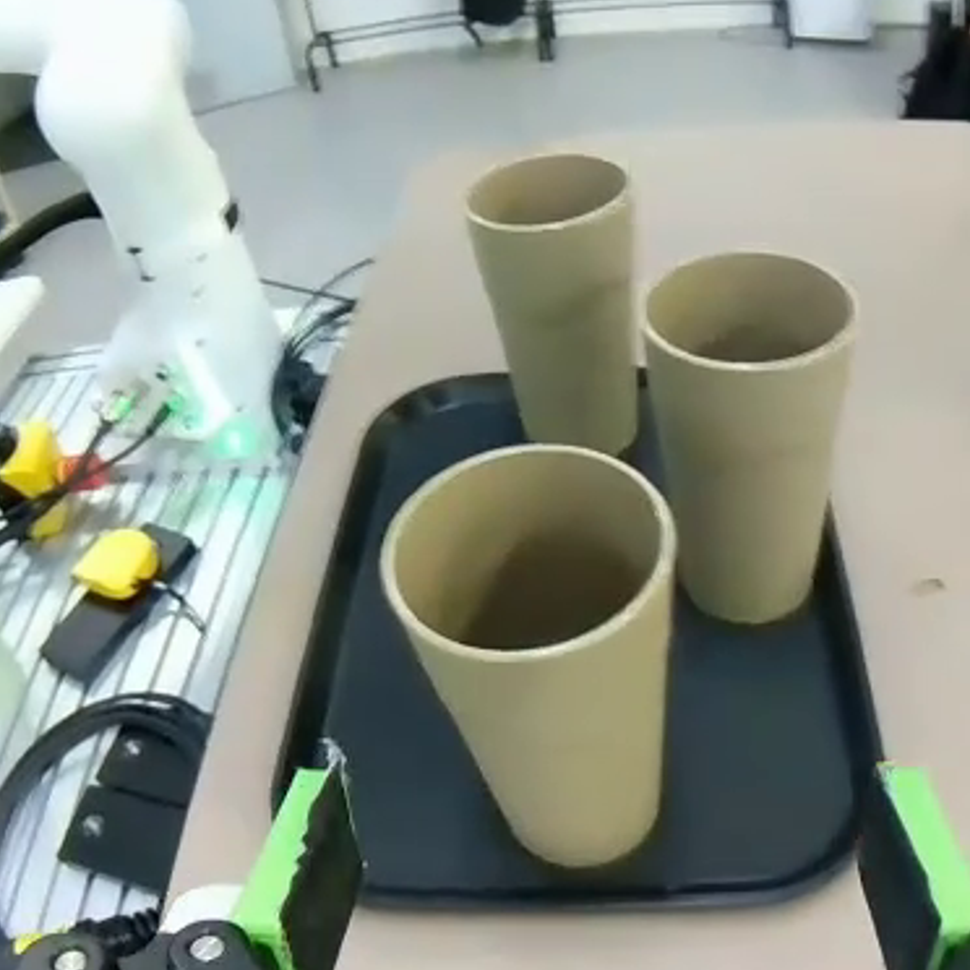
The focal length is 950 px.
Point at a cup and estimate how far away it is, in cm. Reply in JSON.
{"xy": [749, 332], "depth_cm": 40.6}
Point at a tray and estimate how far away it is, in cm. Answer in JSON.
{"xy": [773, 741], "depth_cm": 40.1}
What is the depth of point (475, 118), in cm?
315.4
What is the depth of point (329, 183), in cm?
290.5
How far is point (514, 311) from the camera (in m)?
0.462
